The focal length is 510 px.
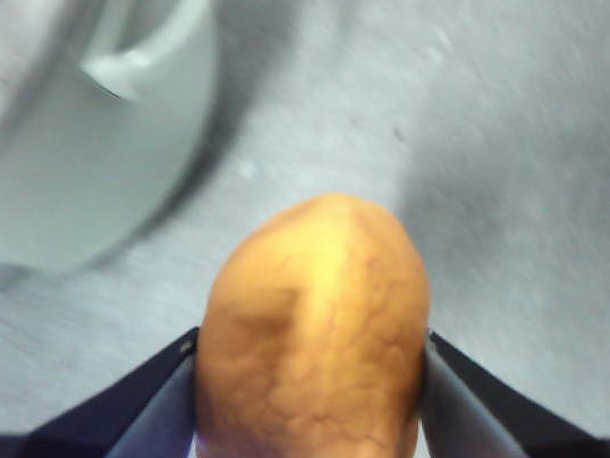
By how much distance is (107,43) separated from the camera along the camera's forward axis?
0.595 feet

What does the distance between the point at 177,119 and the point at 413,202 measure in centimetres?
13.0

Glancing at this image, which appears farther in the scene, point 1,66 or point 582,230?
point 582,230

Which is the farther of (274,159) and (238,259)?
(274,159)

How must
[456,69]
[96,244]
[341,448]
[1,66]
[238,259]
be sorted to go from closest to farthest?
[341,448] → [238,259] → [1,66] → [96,244] → [456,69]

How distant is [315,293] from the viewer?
98 millimetres

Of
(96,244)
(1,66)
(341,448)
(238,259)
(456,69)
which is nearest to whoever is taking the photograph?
(341,448)

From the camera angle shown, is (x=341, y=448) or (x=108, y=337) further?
(x=108, y=337)

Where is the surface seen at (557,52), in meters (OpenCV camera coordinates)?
(0.135, -0.094, 0.276)

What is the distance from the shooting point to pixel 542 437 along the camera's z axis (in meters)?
0.080

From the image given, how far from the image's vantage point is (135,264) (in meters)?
0.301

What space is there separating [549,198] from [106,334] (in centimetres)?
25.7

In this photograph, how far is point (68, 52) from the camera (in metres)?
0.173

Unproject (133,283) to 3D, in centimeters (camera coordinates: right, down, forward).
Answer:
(-10.1, 3.2, 30.0)

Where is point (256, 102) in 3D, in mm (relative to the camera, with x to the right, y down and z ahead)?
(-28, -74, 302)

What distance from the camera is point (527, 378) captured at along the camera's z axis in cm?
25.5

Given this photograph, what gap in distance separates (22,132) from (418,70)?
0.203 metres

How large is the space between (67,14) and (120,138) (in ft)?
0.178

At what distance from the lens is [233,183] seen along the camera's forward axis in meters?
0.298

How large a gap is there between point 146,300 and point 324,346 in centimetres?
22.6

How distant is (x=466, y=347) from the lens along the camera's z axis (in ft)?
0.862

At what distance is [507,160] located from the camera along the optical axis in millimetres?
272

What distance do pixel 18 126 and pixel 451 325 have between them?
0.213 m
